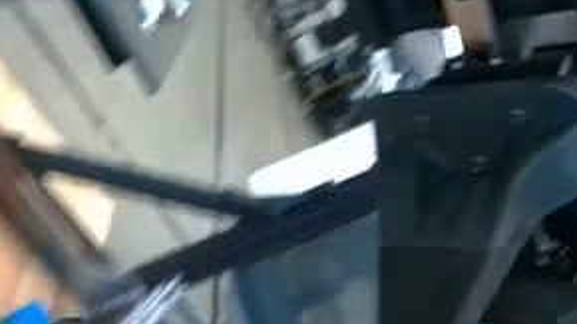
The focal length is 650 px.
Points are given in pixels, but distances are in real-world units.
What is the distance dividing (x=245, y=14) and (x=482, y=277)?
5480mm

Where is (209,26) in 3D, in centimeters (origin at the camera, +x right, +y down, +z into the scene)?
(-65.5, -109.6, 539.1)

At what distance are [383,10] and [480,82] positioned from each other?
0.03 metres

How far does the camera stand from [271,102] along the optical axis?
542.5 cm

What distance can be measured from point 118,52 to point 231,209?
1.463 feet

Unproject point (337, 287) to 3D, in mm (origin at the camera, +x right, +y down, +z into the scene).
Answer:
(187, 494, 2512)

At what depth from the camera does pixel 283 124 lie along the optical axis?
17.583ft

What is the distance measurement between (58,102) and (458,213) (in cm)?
262.0

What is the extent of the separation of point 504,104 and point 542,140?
13 mm

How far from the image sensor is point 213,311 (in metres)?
2.63

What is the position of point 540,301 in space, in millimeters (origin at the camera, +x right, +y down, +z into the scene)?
(72, 40, 187)

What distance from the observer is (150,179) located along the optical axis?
1.942 ft

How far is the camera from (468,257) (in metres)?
0.15

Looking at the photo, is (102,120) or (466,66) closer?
(466,66)

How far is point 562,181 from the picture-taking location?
158mm

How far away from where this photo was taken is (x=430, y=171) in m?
0.17

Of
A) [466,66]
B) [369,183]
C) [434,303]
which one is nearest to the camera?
[434,303]

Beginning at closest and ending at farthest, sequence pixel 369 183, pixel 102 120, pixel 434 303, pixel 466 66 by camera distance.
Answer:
1. pixel 434 303
2. pixel 466 66
3. pixel 369 183
4. pixel 102 120

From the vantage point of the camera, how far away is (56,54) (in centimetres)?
274.1

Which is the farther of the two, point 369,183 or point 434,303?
point 369,183

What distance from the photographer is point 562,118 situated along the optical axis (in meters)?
0.15

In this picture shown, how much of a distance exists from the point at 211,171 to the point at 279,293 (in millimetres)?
1662
